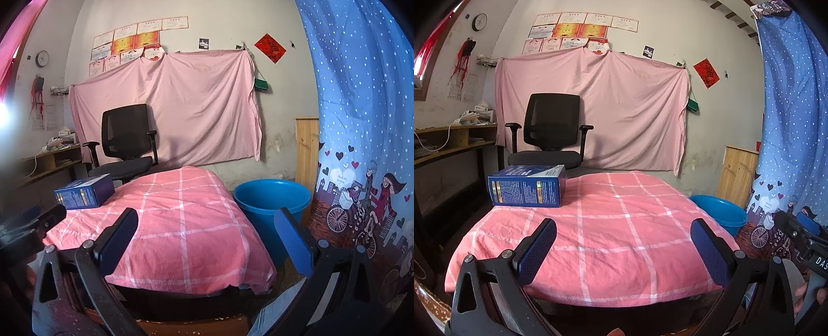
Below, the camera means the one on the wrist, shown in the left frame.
i need the depth for the surface at (198, 234)
Answer in millimetres. Answer in JSON. Answer: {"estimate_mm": 272}
i need the depth for the surface at (152, 272)
Answer in millimetres. Answer in JSON. Answer: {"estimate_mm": 210}
i need the depth for the surface at (204, 271)
Answer in millimetres. Answer in JSON. Answer: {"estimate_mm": 209}
i need the depth for the blue bucket seen at (271, 196)
Answer in millimetres. Answer in JSON. Answer: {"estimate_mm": 592}
i need the depth for the surface at (326, 232)
Answer in millimetres. Answer in JSON. Answer: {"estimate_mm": 420}
i need the depth for the surface at (188, 57)
Answer in millimetres. Answer in JSON. Answer: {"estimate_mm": 1299}
